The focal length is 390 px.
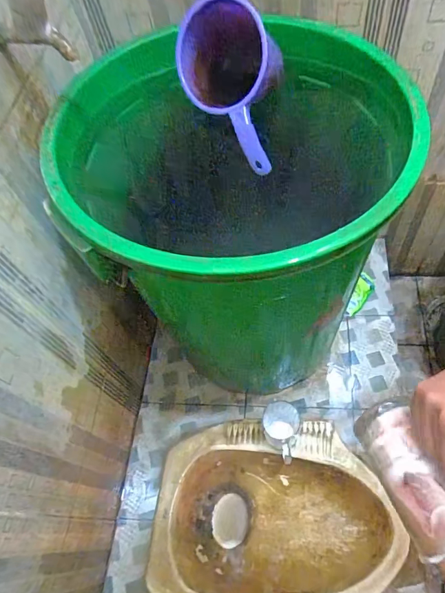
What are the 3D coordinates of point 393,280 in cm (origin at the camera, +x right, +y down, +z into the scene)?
(55.7, -4.6, 121.4)

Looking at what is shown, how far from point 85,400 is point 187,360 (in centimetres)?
29.7

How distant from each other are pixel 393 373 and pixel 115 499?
680mm

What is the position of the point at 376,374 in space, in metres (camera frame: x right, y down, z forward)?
(0.371, 0.192, 0.884)

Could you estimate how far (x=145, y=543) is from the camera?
0.771 m

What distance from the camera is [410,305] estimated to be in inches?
45.12

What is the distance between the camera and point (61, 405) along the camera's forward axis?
2.039ft

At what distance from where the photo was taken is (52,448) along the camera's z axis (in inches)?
23.52

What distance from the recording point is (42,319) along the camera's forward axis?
1.929ft

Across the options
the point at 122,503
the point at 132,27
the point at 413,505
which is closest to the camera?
the point at 413,505

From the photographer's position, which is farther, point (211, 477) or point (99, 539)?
point (211, 477)

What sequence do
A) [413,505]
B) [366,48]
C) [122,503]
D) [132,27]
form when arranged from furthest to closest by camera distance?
[122,503], [132,27], [366,48], [413,505]

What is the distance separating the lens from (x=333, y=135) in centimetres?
62.1

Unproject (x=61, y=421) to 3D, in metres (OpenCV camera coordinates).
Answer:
(-0.247, 0.199, 0.618)

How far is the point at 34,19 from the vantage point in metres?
0.484

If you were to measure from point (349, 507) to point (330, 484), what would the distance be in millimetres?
59

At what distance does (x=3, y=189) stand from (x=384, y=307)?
0.837 m

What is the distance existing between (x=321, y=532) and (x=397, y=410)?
567 millimetres

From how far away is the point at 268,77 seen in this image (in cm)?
60.2

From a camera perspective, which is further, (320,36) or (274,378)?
(274,378)

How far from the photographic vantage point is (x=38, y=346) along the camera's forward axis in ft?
1.889

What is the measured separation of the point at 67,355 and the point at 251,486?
0.502 metres

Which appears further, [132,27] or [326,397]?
[326,397]
